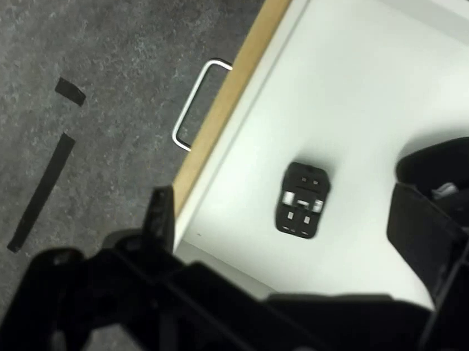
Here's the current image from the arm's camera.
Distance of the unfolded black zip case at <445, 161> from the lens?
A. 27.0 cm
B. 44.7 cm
B.
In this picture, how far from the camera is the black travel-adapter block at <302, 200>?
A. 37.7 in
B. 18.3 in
B.
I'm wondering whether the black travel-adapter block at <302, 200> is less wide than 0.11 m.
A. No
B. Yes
B.
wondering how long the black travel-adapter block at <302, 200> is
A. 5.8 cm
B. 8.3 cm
B.
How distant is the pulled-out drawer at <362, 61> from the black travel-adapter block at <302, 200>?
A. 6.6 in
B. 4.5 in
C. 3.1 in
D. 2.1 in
A.
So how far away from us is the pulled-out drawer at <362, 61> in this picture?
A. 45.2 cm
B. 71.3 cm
A.
